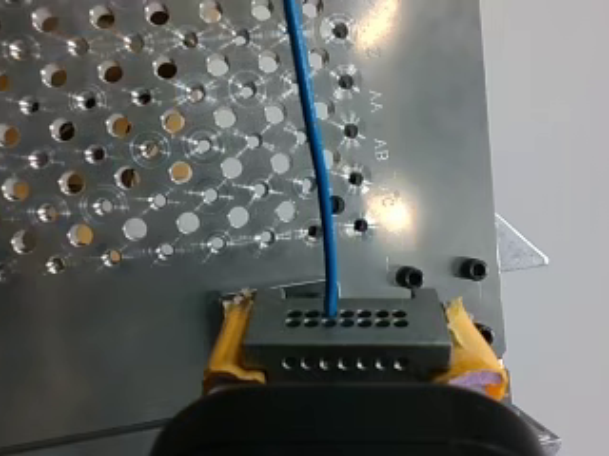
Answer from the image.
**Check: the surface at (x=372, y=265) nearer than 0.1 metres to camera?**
no

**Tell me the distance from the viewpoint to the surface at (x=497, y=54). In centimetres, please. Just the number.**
26.1

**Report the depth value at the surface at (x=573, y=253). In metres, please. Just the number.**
0.277

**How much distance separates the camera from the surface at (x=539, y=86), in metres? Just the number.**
0.266

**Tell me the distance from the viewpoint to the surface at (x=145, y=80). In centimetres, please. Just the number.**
22.6

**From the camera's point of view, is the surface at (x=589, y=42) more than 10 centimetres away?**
yes

